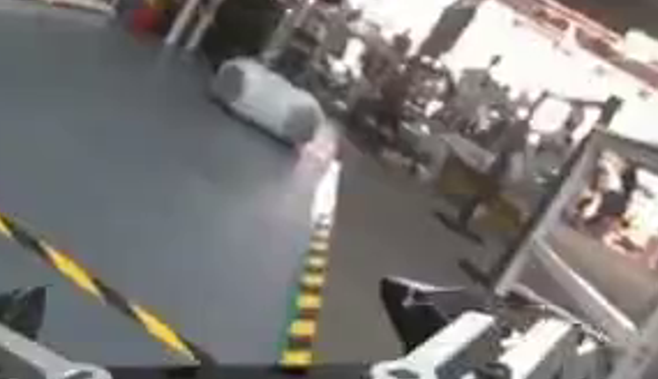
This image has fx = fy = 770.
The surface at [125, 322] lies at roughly four feet from the camera.
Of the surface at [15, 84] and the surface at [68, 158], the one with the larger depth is the surface at [15, 84].
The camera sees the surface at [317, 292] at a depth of seven feet.
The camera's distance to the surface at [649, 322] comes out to seven feet.
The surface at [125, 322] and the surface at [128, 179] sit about three feet from each other.
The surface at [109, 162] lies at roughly seven feet from the camera.
